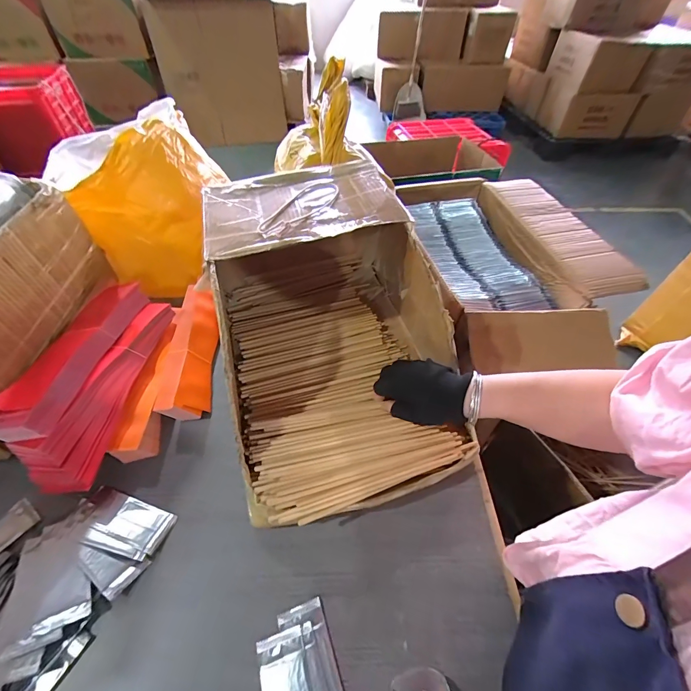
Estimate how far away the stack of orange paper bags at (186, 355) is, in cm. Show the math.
Opposite edges: (203, 274), (186, 420)
Real size: about 25.2 cm
Size in the image = sqrt((203 - 186)^2 + (420 - 274)^2) = 147 px
Focal length: about 340 px
Depth = focal length * real size / size in the image = 340 * 25.2 / 147 = 58.3 cm
